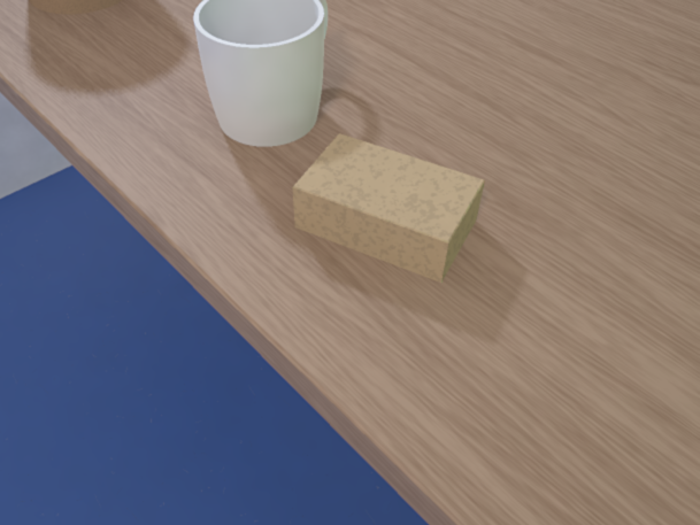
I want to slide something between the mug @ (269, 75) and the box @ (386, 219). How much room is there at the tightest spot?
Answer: around 0.045 m
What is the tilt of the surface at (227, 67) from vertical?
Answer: around 1°
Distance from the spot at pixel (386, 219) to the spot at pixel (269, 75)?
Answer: around 0.135 m
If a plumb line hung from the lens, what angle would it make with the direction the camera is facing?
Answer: around 43°
